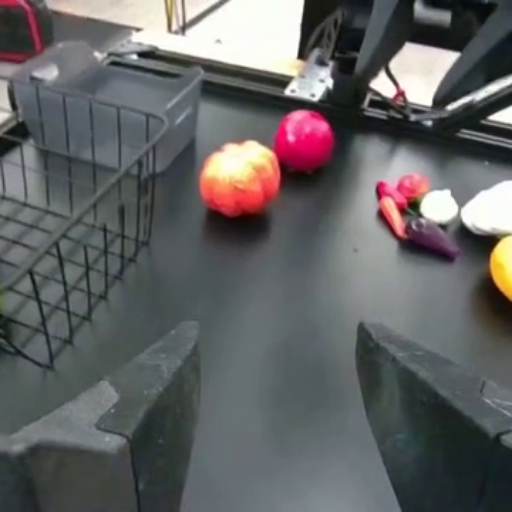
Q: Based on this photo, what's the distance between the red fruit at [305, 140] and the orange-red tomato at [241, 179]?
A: About 11.8cm apart.
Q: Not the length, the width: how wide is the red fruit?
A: roughly 7.1cm
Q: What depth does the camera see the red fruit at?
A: 52.5cm, roughly.
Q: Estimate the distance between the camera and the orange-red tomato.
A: The depth is 45.3cm.
